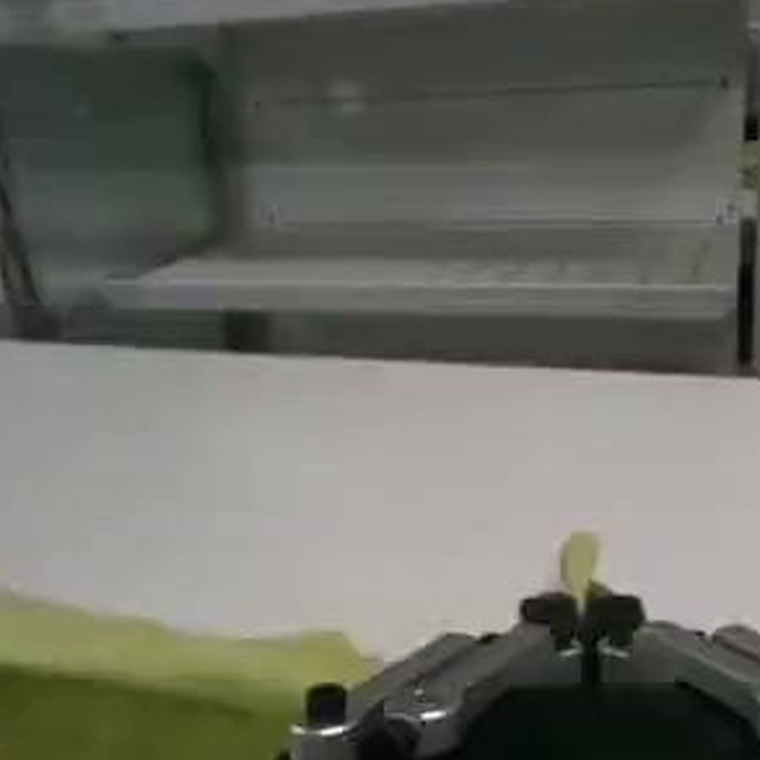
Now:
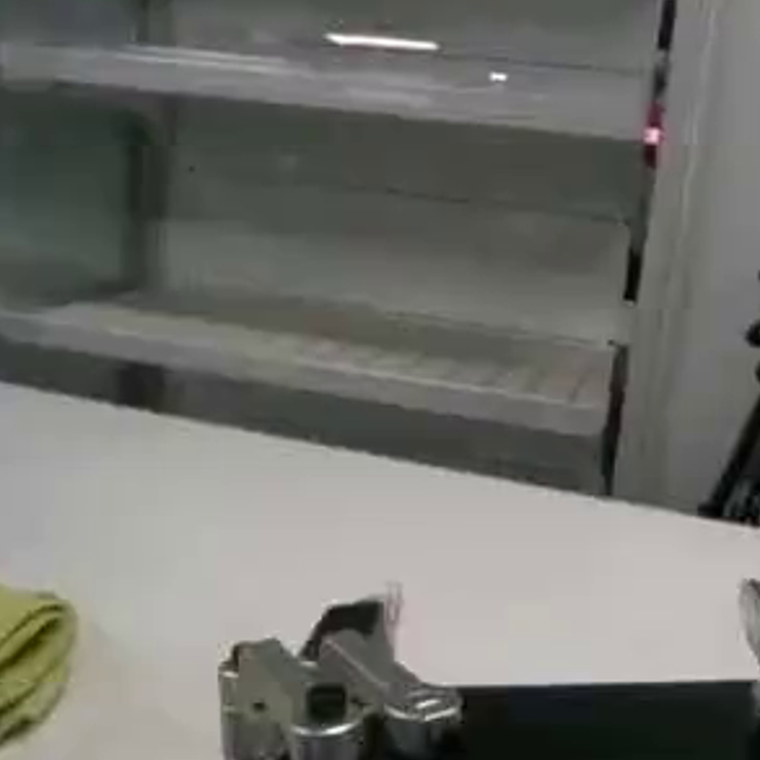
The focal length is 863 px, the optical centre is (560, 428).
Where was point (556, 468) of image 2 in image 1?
[683, 354]
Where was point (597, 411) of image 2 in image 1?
[725, 291]
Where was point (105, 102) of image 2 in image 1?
[163, 50]
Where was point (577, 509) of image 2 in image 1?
[747, 399]
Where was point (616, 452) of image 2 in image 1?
[752, 331]
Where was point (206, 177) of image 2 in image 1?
[275, 112]
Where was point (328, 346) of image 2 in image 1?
[428, 266]
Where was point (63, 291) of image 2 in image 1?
[160, 253]
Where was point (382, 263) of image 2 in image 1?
[467, 171]
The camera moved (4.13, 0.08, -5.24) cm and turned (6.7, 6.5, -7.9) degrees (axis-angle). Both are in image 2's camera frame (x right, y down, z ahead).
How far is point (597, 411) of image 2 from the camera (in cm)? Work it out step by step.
In image 1: (725, 291)
Lens distortion: small
Corrected for the turn = (725, 291) rotated by (-6.7, -6.5, 7.9) degrees = (634, 411)
Disparity in x = 634 - 597 = 37 px
Pixels from centre = 634 - 560 = 74 px
Depth = (focal length * move right - pixels from centre * move ahead) / disparity = (863 * 4.13 - 74 * (-5.24)) / 37 = (3564.19 - (-387.76)) / 37 = 3951.95 / 37 = 106.8 cm
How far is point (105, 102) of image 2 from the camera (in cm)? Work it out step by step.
In image 1: (163, 50)
Lens distortion: small
Corrected for the turn = (163, 50) rotated by (-6.7, -6.5, 7.9) degrees = (111, 90)
Disparity in y = 90 - 102 = -12 px
Pixels from centre = 90 - 428 = -338 px
Depth = (focal length * move down - pixels from centre * move ahead) / disparity = (863 * 0.08 - (-338) * (-5.24)) / (-12) = (69.04 - 1771.12) / (-12) = -1702.08 / (-12) = 141.8 cm
